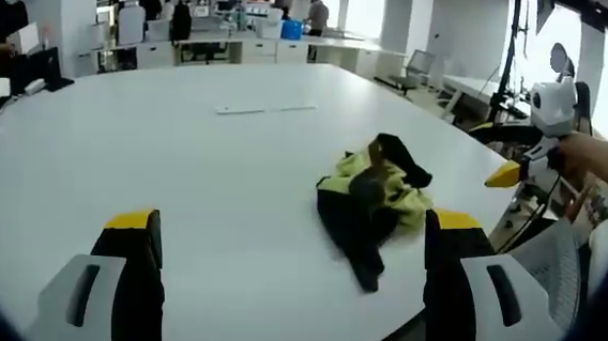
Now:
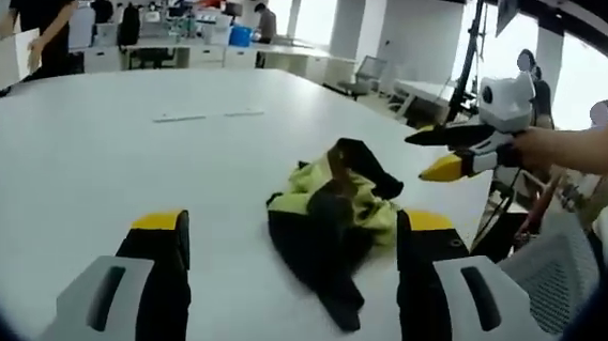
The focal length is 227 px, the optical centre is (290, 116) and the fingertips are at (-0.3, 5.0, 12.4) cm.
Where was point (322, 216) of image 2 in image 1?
[358, 196]
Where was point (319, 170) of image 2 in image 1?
[361, 159]
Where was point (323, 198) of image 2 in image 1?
[362, 182]
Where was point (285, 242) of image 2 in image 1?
[328, 215]
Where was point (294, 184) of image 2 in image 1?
[340, 170]
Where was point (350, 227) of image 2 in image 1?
[381, 207]
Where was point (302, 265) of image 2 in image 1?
[340, 235]
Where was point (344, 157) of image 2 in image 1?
[382, 150]
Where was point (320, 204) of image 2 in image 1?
[359, 187]
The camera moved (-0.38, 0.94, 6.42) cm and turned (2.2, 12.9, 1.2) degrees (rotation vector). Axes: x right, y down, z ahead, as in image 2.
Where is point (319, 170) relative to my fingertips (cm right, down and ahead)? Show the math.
Same point in image 1: (361, 159)
Lens distortion: too large to triangulate
Depth by eye ≈ 29.7 cm
Right of the camera ≈ 3.9 cm
Down from the camera ≈ 7.3 cm
From the fingertips = (right, down, depth) − fingertips = (3.9, 7.3, 29.7) − (-0.3, 5.0, 12.4) = (4.2, 2.3, 17.3) cm
If I closed now, would that point be between the fingertips? no
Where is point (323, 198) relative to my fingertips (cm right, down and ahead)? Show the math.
Same point in image 1: (362, 182)
Lens distortion: too large to triangulate
Depth by eye ≈ 22.0 cm
Right of the camera ≈ 3.4 cm
Down from the camera ≈ 8.4 cm
From the fingertips = (right, down, depth) − fingertips = (3.4, 8.4, 22.0) − (-0.3, 5.0, 12.4) = (3.7, 3.4, 9.6) cm
If I closed now, would that point be between the fingertips? no
